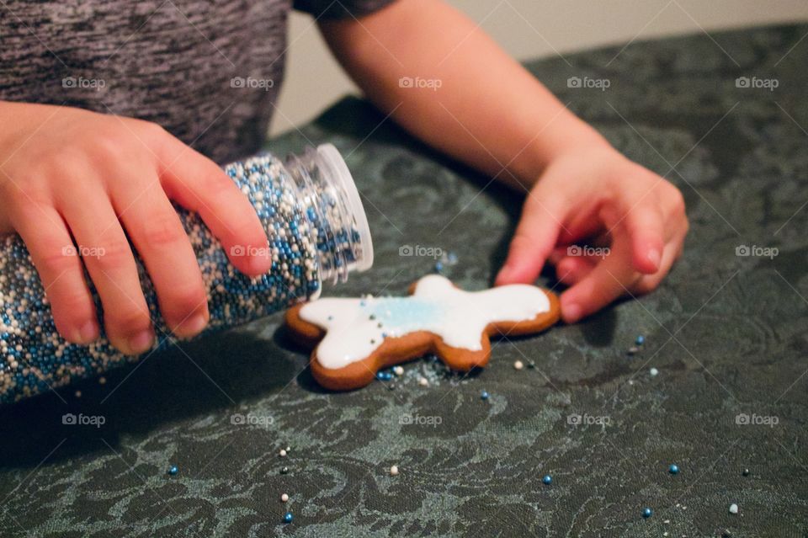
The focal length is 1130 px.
Comparing the white plastic lid with the gingerbread man cookie by longest dimension, the larger is the gingerbread man cookie.
The camera sees the white plastic lid at a depth of 412 mm.
